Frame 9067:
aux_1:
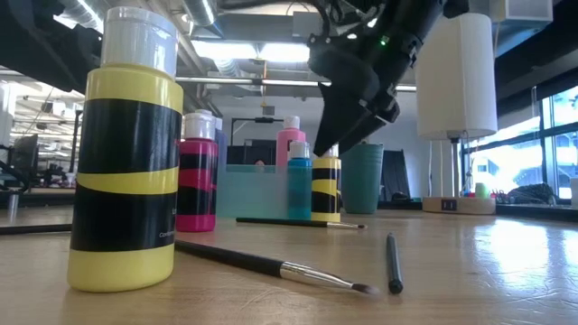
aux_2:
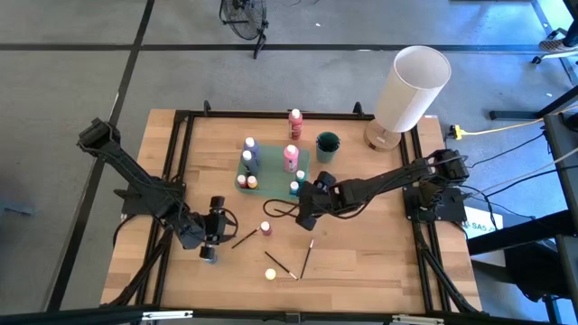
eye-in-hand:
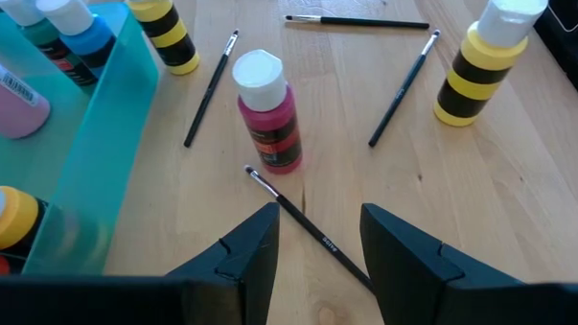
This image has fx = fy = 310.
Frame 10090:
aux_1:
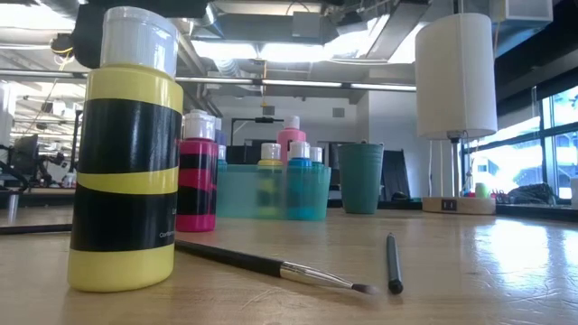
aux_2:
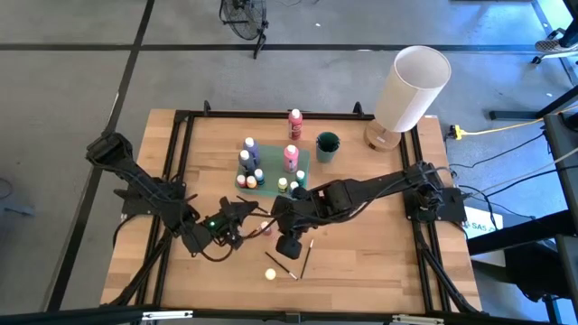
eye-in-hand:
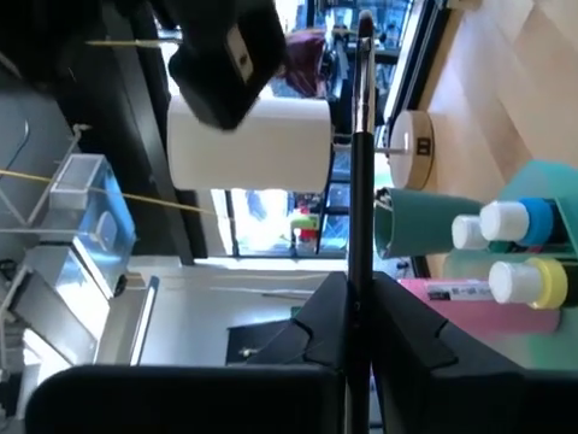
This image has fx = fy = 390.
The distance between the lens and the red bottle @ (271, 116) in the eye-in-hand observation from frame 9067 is 179 mm.
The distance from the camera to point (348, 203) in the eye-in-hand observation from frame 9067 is 226 mm.
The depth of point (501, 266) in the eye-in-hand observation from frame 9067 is 195 mm.
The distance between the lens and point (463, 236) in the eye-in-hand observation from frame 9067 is 206 mm.
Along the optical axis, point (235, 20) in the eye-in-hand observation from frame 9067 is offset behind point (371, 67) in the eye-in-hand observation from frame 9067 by 52 mm.
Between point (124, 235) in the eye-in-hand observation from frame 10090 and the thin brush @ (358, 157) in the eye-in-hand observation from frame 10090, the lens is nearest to the thin brush @ (358, 157) in the eye-in-hand observation from frame 10090.
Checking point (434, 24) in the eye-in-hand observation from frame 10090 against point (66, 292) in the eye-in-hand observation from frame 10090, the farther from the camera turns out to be point (66, 292) in the eye-in-hand observation from frame 10090.
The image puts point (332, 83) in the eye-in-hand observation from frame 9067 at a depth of 279 mm.
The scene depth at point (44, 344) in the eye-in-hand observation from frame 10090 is 3378 mm.
